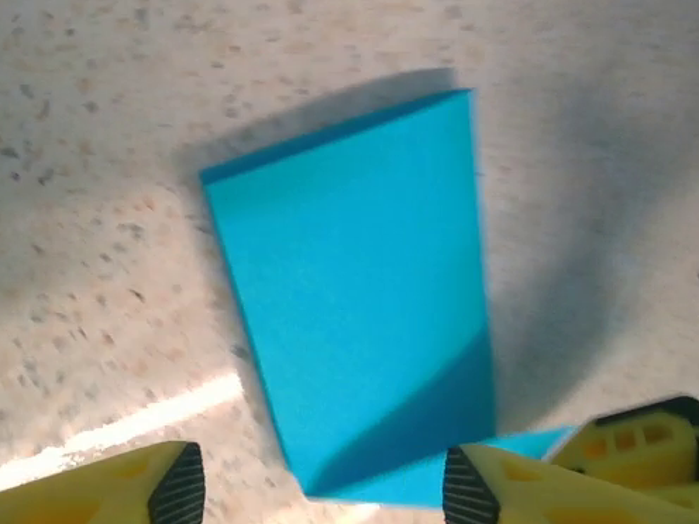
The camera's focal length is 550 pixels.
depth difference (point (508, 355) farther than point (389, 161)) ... 0.07 m.
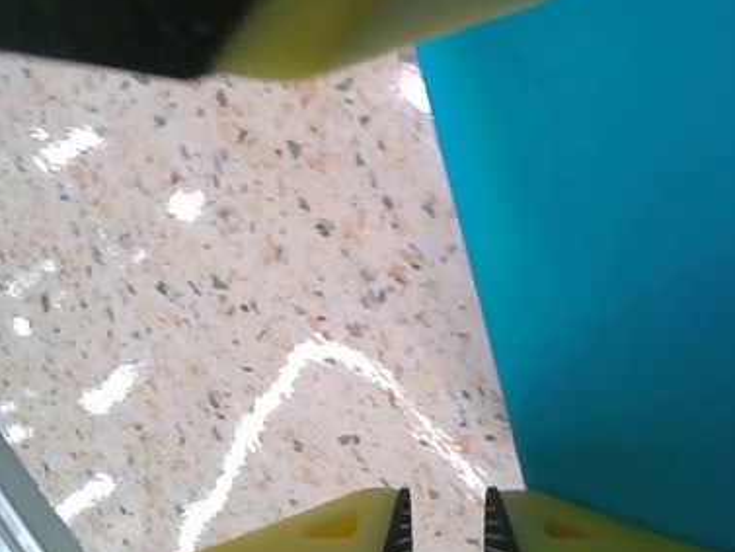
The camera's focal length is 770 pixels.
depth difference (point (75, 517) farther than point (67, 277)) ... 0.04 m.
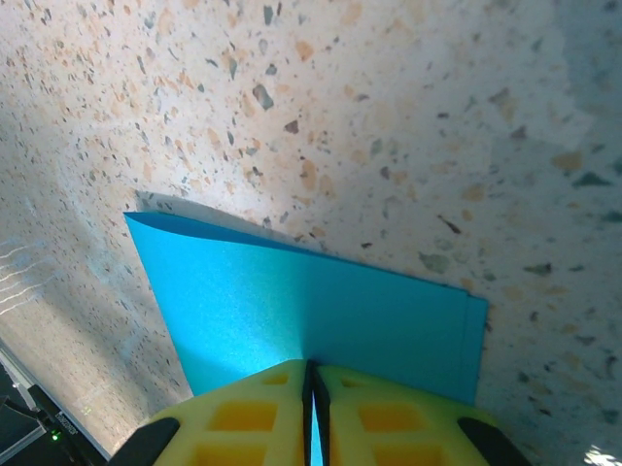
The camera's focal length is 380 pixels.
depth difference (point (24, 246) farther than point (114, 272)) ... 0.07 m.
